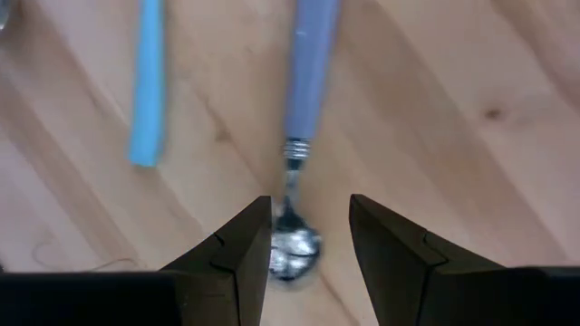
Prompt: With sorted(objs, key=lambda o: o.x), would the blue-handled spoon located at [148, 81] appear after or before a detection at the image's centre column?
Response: before

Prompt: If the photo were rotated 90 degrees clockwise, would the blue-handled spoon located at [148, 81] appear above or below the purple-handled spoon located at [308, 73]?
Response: above

